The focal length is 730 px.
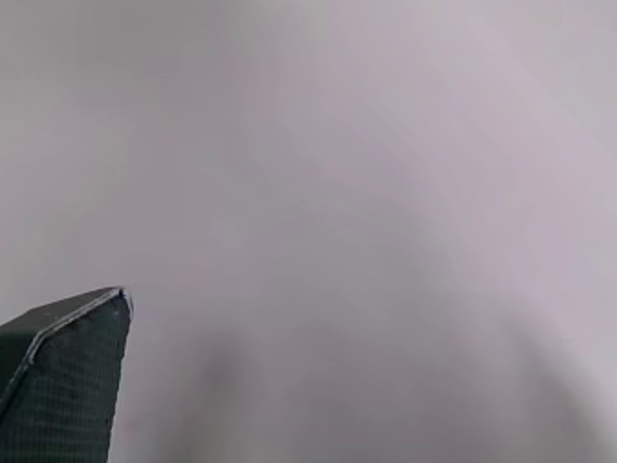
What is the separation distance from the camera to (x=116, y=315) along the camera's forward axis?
9.8 cm

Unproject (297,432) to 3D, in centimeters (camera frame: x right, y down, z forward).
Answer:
(-0.2, 4.0, 14.3)

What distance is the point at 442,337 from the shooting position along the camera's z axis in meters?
0.16

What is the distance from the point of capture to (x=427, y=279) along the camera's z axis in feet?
0.57

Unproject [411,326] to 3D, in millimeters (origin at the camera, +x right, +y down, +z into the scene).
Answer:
(23, 22, 163)

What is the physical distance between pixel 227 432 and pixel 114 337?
0.165ft

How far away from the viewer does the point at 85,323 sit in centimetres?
8.5

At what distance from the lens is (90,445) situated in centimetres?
8.6

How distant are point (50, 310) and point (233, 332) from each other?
6.9 cm

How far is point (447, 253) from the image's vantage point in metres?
0.18

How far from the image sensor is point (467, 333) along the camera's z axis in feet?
0.54

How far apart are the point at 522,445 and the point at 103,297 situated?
96mm

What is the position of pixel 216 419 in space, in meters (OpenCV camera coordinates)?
(-0.018, 0.037, 0.140)

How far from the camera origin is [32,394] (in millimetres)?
69

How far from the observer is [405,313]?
6.51 inches
